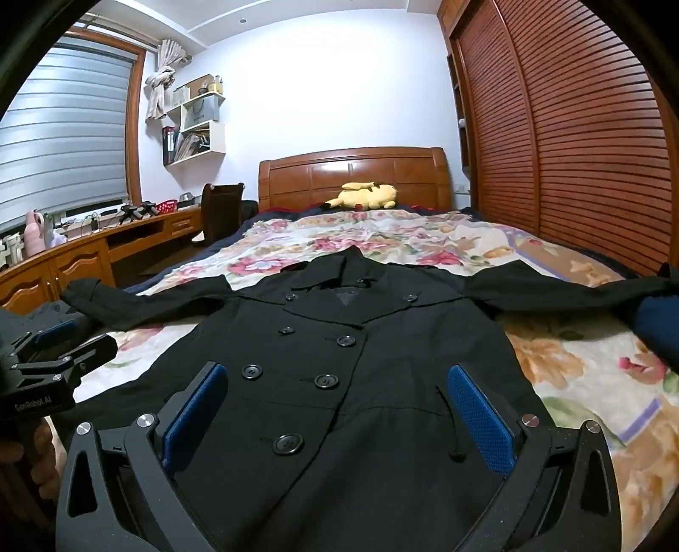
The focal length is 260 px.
1. Give a pixel on the yellow plush toy, and its distance along the optical axis in feet.
(367, 195), 5.9 ft
